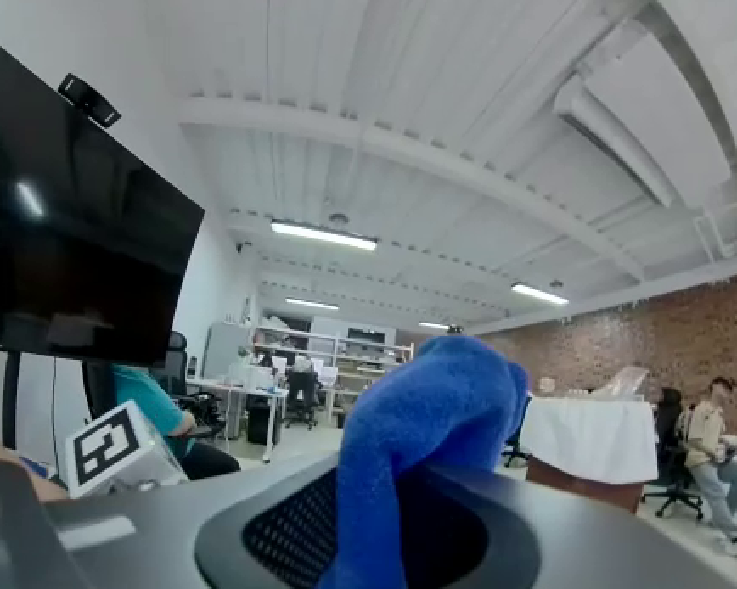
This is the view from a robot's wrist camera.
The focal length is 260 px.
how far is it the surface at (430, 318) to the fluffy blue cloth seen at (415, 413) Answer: roughly 5.36 m
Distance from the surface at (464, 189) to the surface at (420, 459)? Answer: That's roughly 2.76 m.
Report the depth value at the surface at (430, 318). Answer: I'd say 5.26 m.
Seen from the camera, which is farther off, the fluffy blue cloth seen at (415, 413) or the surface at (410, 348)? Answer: I think the surface at (410, 348).
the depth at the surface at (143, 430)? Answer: That's 0.12 m.
